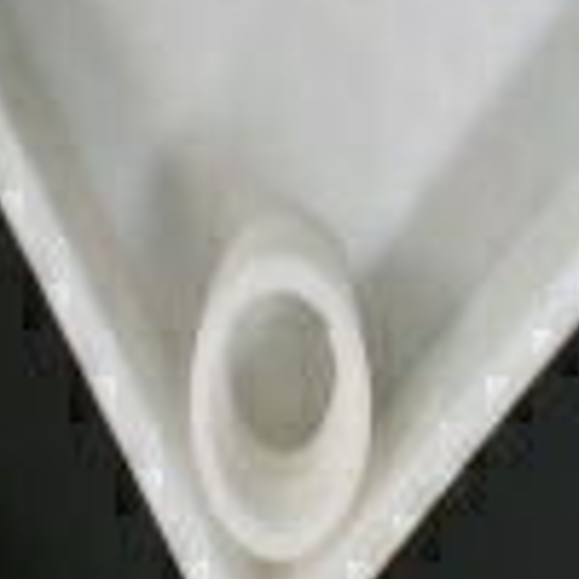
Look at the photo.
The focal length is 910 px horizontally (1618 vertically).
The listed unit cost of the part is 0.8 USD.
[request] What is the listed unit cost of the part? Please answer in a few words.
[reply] 0.8 USD per unit
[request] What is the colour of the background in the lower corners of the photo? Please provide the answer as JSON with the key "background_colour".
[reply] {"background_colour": "black"}
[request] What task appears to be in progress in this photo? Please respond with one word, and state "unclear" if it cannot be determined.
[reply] Unclear
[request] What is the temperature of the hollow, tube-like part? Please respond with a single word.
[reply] Unknown
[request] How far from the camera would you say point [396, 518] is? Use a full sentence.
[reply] Point [396, 518] is at a depth of 6.3 inches.
